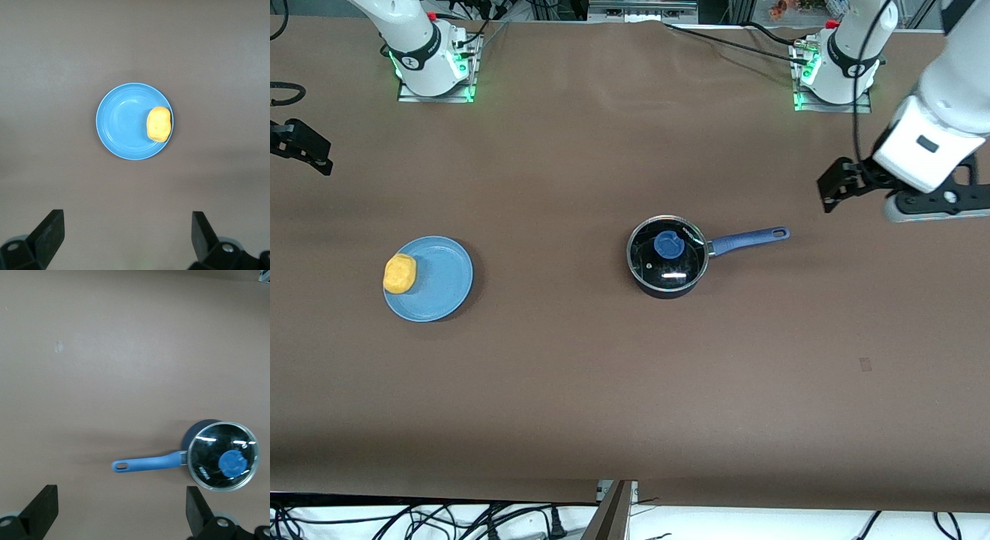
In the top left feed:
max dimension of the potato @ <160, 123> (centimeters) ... 8.8
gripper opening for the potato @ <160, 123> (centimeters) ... 6.1
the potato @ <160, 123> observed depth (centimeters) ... 53.2
